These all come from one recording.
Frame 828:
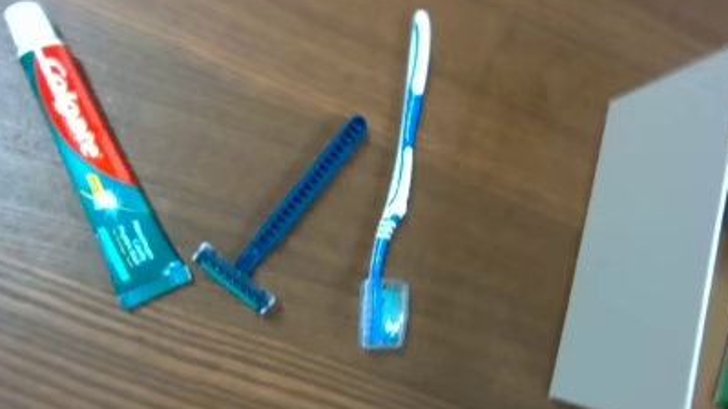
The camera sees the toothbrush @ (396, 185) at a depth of 13 inches.
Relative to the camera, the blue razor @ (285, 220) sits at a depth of 12 inches.
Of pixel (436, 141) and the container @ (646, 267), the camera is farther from pixel (436, 141).
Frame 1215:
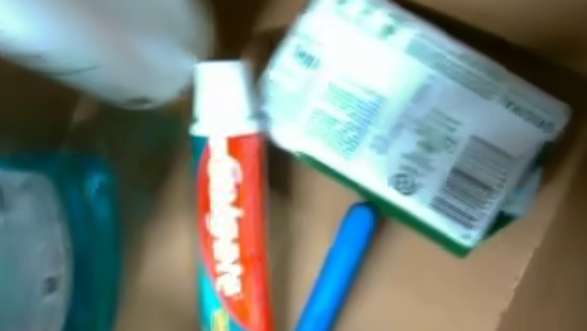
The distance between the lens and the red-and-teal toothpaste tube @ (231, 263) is 8 inches.
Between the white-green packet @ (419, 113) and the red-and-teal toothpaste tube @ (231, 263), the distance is 3 inches.
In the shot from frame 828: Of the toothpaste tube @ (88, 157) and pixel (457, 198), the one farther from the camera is pixel (457, 198).
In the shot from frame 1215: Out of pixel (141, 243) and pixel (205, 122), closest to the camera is pixel (205, 122).
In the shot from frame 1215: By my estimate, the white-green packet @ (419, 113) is 7 inches from the camera.
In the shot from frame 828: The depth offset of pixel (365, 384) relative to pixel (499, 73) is -2 inches.
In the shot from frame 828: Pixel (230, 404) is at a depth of 11 inches.
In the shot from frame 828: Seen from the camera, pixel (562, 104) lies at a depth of 14 inches.
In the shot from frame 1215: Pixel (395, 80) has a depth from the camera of 8 inches.
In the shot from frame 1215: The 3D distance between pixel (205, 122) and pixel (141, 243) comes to 3 inches.
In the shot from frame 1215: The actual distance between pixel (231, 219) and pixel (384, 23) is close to 3 inches.
